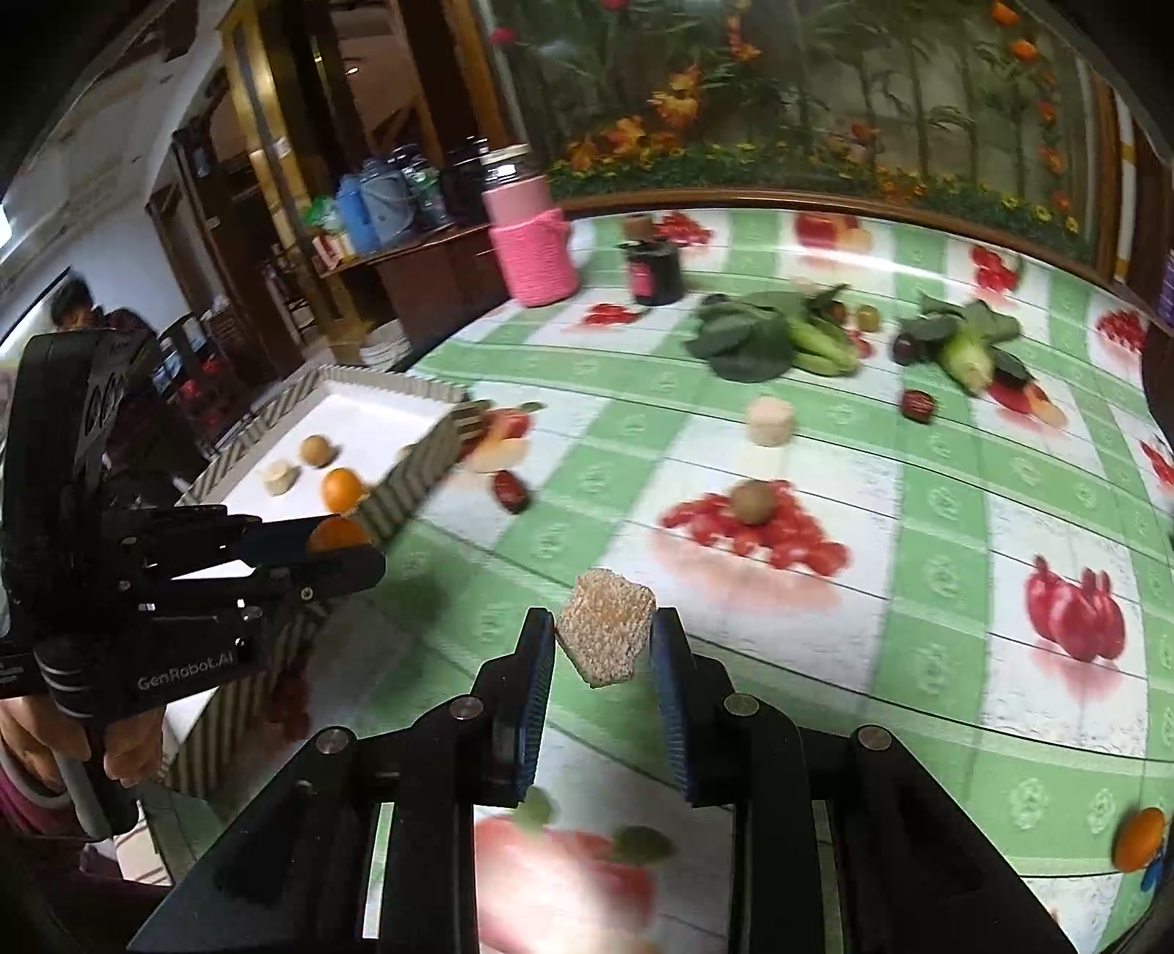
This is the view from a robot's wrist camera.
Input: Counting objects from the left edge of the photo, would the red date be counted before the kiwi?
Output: Yes
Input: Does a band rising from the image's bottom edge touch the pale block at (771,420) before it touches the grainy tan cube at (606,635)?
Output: No
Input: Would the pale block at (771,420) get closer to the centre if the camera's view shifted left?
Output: No
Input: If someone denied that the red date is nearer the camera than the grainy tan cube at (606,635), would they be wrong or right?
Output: Right
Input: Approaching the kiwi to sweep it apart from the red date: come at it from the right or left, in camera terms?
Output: Left
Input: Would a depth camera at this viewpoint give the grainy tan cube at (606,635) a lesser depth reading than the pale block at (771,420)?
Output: Yes
